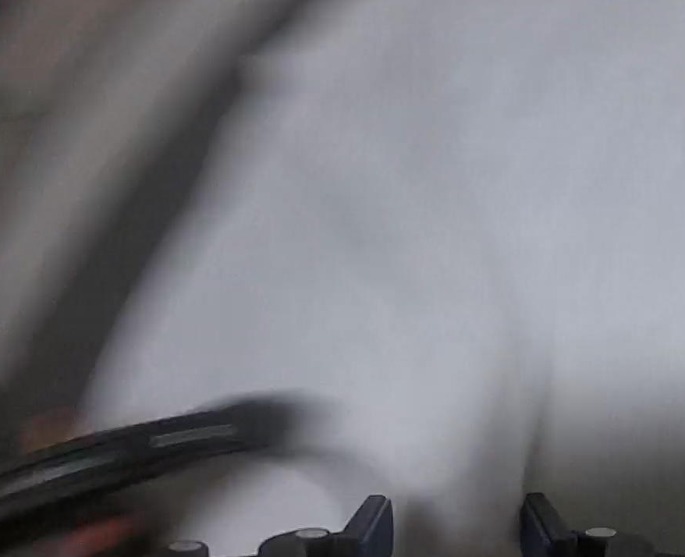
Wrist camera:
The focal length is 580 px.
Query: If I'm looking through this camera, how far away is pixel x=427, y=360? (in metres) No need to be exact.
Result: ~0.21 m
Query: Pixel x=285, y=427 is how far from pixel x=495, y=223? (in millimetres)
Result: ~125 mm
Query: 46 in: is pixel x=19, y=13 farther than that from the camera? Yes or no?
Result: no
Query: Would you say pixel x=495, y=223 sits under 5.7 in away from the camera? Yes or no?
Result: no
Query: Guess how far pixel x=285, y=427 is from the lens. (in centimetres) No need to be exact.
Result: ~25 cm
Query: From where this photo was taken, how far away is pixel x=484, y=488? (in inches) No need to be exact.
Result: ~7 in
